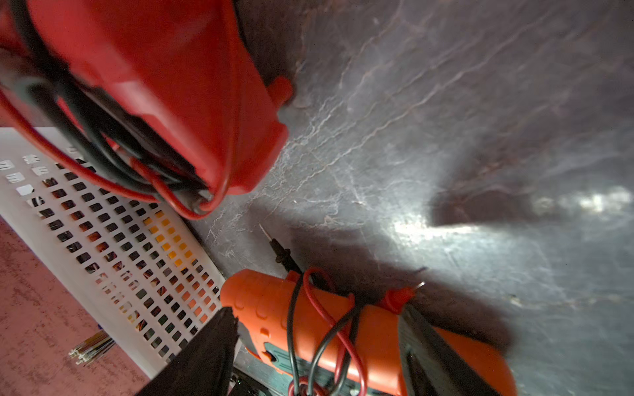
(1) sideways move needed to align with the white perforated basket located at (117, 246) (centimetres)?
Solution: 18.5 cm left.
(2) How far away along the pointing direction is the white perforated basket from the gripper fingertips (centimetres)?
Solution: Approximately 10.1 cm.
